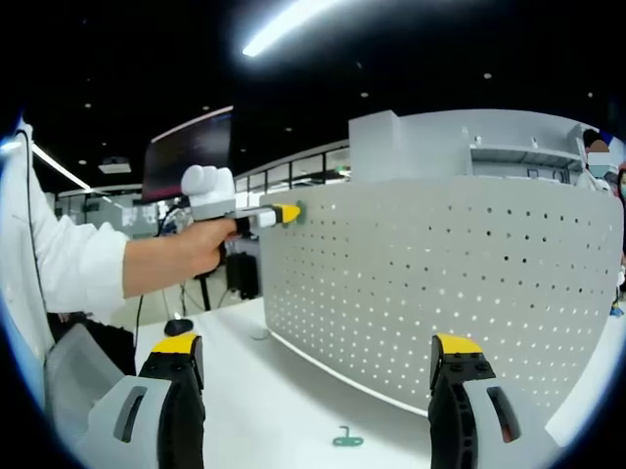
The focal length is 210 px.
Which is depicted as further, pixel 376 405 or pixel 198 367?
pixel 376 405

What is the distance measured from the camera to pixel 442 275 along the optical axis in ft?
0.711

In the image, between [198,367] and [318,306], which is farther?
[318,306]

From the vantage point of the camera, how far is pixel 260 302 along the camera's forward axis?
73.3 cm

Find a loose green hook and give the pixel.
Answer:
(345, 440)

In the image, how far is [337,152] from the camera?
384.4 cm

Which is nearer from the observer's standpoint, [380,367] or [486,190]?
[486,190]

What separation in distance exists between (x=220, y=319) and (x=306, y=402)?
16.18 inches

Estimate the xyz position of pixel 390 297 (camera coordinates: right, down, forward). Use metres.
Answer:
(0.104, 0.078, 0.271)

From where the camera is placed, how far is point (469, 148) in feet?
4.718

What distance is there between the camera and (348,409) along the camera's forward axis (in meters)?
0.265

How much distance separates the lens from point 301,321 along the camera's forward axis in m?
0.419

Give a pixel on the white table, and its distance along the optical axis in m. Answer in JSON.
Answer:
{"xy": [274, 390], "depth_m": 0.313}

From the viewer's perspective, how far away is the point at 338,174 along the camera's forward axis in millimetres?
3918

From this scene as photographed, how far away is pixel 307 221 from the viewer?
0.377 meters

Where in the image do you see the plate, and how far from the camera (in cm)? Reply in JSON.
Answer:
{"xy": [440, 283], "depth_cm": 21.9}

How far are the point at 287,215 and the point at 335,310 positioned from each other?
183mm

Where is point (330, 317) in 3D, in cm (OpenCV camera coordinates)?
(2.5, 13.6, 35.8)

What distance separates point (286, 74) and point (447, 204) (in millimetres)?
2564

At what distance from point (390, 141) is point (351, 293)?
8.894 ft
